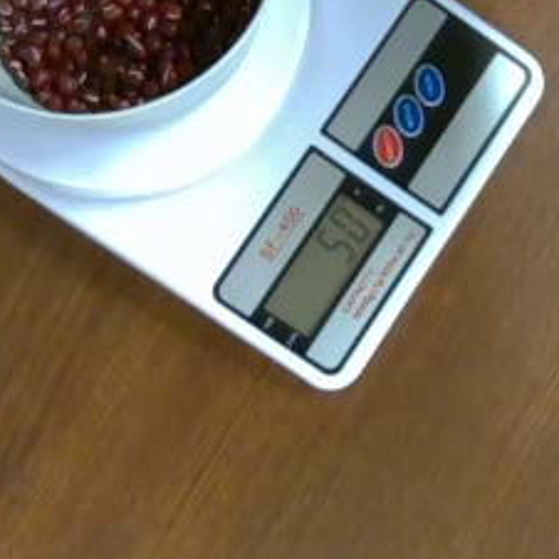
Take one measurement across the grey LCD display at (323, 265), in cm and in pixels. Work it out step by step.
Actual span ≈ 5.2 cm
Opposite edges: (284, 323), (363, 209)
Span in the image = √((363 − 284)² + (323 − 209)²) = 139 px
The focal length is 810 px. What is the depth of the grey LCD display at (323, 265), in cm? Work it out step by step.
Depth = focal length × actual span / span in the image = 810 × 5.2 / 139 = 30.3 cm
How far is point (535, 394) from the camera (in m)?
0.313
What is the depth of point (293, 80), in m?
0.297
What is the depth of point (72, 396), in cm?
31.3
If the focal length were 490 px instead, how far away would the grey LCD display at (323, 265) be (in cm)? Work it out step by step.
Depth = focal length × actual span / span in the image = 490 × 5.2 / 139 = 18.3 cm
